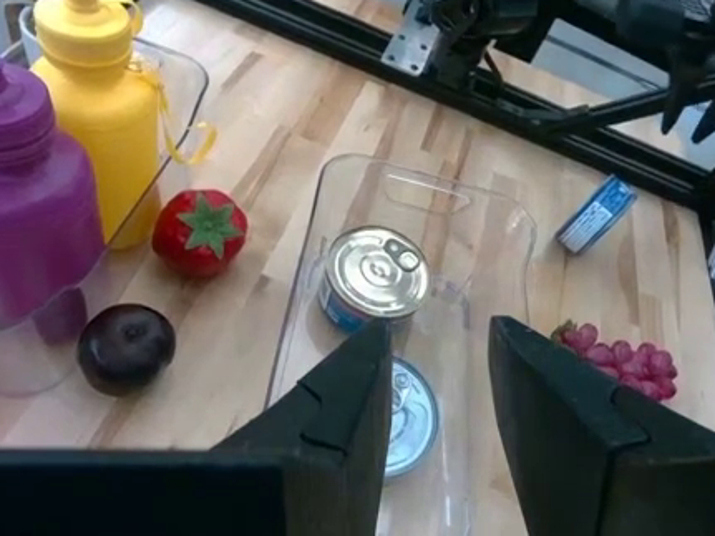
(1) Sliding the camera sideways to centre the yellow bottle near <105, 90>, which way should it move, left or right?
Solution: left
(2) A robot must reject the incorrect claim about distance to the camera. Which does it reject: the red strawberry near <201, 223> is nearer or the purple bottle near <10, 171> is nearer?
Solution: the red strawberry is nearer
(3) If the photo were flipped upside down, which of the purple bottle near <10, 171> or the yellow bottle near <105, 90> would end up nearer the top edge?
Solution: the purple bottle
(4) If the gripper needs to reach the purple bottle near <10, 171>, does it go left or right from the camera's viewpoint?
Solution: left
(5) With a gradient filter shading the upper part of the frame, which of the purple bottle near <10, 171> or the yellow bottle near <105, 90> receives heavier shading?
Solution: the yellow bottle
